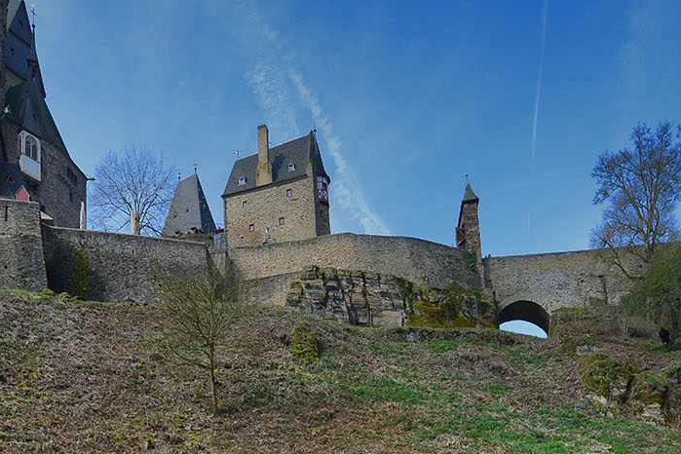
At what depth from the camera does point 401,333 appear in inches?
1178

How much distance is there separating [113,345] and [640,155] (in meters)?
27.0

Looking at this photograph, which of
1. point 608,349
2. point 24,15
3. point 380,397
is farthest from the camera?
point 24,15

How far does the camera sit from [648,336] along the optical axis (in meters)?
32.8

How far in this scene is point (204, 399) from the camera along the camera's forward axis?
65.5 feet

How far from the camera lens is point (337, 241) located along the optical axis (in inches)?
1434

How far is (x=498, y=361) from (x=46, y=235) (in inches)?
785

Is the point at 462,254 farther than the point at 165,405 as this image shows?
Yes

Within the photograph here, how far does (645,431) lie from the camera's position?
73.9 ft

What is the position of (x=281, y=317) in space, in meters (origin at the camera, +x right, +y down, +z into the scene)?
(-2.55, 3.79, 28.96)

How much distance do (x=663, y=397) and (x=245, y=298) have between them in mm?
17813

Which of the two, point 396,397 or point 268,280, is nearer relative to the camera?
point 396,397

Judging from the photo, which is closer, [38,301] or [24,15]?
[38,301]

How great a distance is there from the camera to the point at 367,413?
845 inches

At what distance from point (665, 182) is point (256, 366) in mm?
22695

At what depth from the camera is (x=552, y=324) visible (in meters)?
35.1

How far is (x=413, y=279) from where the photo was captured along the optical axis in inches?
1447

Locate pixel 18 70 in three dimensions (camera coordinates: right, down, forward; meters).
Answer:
(-23.18, -11.20, 48.91)

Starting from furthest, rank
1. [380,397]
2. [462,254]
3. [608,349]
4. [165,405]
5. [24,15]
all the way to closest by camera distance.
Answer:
[24,15], [462,254], [608,349], [380,397], [165,405]

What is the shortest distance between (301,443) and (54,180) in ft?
102

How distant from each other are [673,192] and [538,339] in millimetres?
10756

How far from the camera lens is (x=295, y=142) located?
4975 centimetres

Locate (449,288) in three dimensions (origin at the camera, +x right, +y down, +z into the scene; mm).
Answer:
(5451, 3288, 37155)
